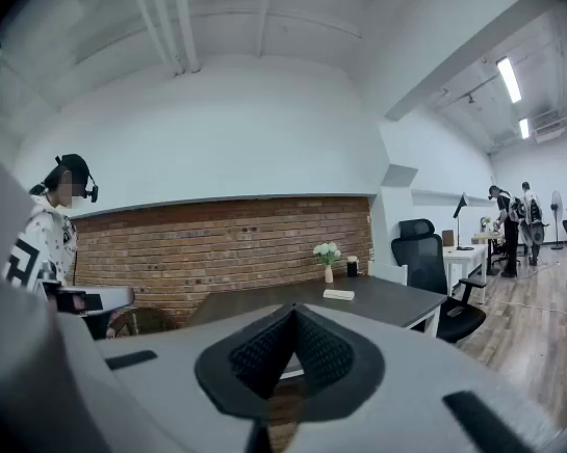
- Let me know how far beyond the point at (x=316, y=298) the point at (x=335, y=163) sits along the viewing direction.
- About 36.0cm
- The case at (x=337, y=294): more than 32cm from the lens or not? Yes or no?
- Yes
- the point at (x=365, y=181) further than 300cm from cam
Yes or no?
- No
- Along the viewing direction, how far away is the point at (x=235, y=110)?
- About 108.2cm
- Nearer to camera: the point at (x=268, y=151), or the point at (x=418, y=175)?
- The point at (x=268, y=151)
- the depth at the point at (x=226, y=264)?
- About 110.2cm
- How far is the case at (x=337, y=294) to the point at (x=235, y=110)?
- About 150.4cm
